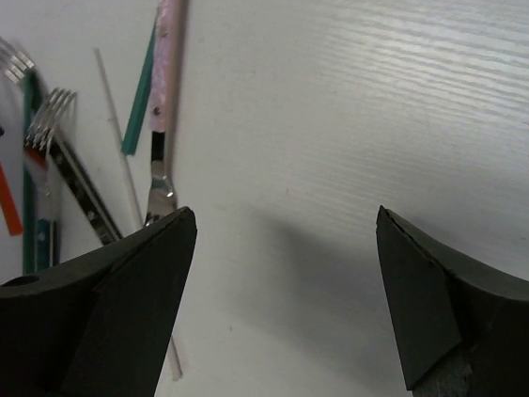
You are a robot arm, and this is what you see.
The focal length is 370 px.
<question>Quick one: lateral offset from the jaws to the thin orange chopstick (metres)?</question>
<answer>left by 0.20 meters</answer>
